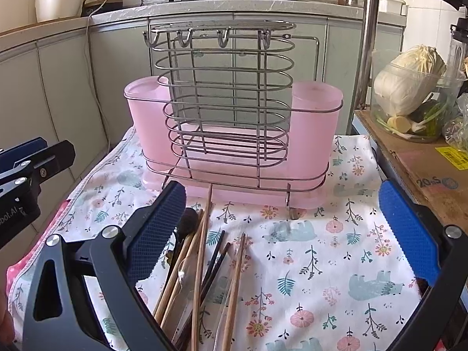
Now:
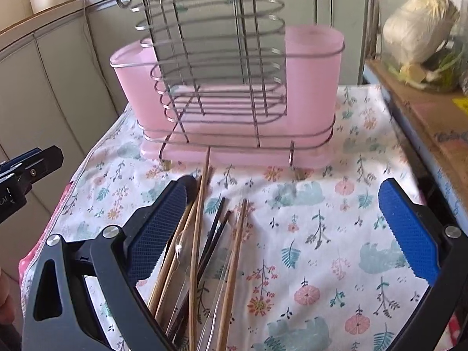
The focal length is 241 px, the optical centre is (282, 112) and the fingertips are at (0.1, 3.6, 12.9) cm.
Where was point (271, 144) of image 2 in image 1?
[269, 186]
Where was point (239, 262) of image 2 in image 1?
[239, 289]
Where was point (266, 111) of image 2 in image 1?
[266, 155]
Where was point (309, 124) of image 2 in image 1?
[306, 170]
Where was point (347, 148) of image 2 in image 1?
[337, 192]
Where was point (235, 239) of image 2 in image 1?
[235, 269]
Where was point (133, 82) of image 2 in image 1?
[144, 115]
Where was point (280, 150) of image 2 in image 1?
[277, 191]
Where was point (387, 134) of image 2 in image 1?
[374, 180]
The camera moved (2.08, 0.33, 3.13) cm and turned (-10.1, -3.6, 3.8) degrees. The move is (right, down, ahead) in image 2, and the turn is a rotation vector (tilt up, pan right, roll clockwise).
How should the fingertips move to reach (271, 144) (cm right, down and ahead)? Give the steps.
Match in image 1: (269, 186)
Lens distortion: small
With the camera's turn undone = (269, 186) rotated by (10.1, 3.6, -3.8) degrees = (288, 142)
Disparity in x = 288 - 271 = 17 px
Pixels from centre = 288 - 282 = 6 px
Depth = (focal length · move right - pixels from centre · move ahead) / disparity = (241 · 2.08 - 6 · 3.13) / 17 = (501.28 - 18.78) / 17 = 482.5 / 17 = 28.4 cm
Right of the camera = (x - centre x) · depth / focal length = (271 - 282) · 28.4 / 241 = -1.3 cm
Down from the camera = (y - centre y) · depth / focal length = (144 - 112) · 28.4 / 241 = 3.8 cm
From the fingertips = (right, down, depth) - fingertips = (-1.3, 3.8, 28.4) - (0.1, 3.6, 12.9) = (-1.4, 0.2, 15.5) cm
If I closed now, would that point be between the fingertips? no
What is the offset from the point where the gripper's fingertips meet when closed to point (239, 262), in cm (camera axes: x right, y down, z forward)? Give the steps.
Match in image 1: (239, 289)
Lens distortion: too large to triangulate
Depth by eye ≈ 20.1 cm
Right of the camera ≈ -4.2 cm
Down from the camera ≈ 14.7 cm
From the fingertips = (right, down, depth) - fingertips = (-4.2, 14.7, 20.1) - (0.1, 3.6, 12.9) = (-4.3, 11.1, 7.2) cm
If I closed now, would that point be between the fingertips? no
